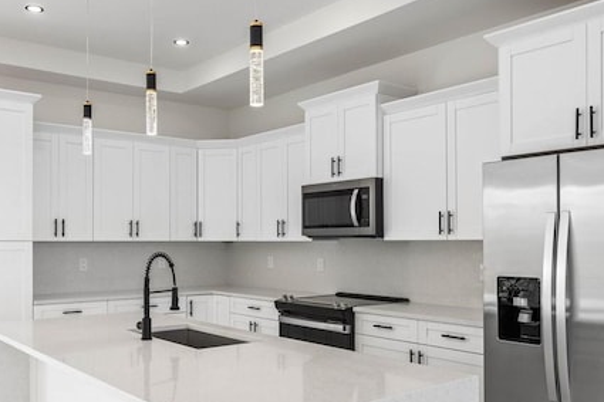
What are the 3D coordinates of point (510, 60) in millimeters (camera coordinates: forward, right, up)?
(3221, 1042, 703)

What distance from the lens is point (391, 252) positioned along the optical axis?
4660 millimetres

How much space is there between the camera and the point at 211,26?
4474mm

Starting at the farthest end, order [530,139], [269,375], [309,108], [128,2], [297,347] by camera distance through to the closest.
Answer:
[309,108] > [128,2] > [530,139] > [297,347] > [269,375]

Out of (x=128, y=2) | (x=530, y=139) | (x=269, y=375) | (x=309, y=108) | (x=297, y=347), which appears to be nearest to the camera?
(x=269, y=375)

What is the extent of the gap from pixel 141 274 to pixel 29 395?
2370 mm

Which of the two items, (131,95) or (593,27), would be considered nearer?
(593,27)

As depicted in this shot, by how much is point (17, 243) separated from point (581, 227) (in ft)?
12.1

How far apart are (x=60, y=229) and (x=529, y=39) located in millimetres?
3639

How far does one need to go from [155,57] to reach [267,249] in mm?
2041

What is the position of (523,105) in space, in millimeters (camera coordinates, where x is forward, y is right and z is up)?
(3154, 1086, 465)

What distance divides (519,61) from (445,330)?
1.52 meters

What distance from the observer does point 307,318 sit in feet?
14.3

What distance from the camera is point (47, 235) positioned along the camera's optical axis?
4.73m

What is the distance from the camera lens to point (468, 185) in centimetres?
385

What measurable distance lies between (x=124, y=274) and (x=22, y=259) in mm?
1298

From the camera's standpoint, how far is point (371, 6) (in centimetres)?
390

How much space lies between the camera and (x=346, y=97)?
4.52m

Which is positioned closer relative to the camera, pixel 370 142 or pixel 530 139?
pixel 530 139

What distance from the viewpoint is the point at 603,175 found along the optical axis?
272 centimetres

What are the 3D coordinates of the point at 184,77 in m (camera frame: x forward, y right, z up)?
(5.61, -1.10, 1.14)

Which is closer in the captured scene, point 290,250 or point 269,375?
point 269,375

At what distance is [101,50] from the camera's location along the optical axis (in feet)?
16.1
